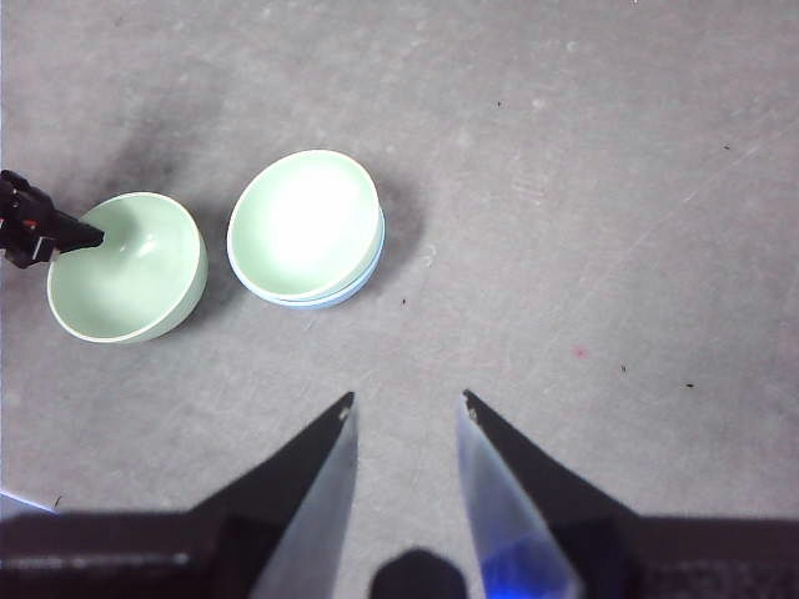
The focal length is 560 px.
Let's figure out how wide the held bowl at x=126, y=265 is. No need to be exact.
Around 13 cm
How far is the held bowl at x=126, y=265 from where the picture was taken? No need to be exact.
Around 54 cm
